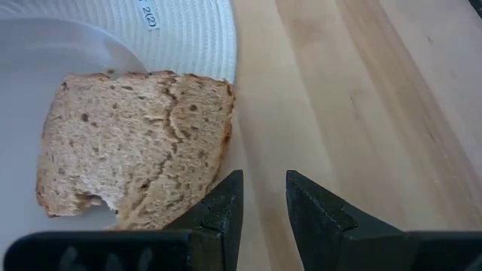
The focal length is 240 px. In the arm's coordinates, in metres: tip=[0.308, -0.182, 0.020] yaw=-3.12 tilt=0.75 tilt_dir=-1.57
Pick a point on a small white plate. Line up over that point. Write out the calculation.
Small white plate: pixel (31, 89)
Where the gripper would land: (260, 191)
Offset right in the picture ≈ -0.144 m
Offset up in the picture ≈ 0.062 m
Picture right, in the arm's axes = (cos(yaw), sin(yaw)) = (cos(-3.12), sin(-3.12)) = (-1.000, -0.022)
Picture up, in the arm's axes = (-sin(yaw), cos(yaw)) = (0.022, -1.000)
Move = offset right × picture right + offset up × picture up = -0.144 × (-1.000, -0.022) + 0.062 × (0.022, -1.000) = (0.145, -0.059) m
New position = tip + move = (0.308, -0.182) + (0.145, -0.059) = (0.453, -0.241) m
Length of the move = √(0.145² + (-0.059)²) = 0.157 m
Lined up to begin with (within 0.02 m)? 0.157 ≥ 0.02, so no
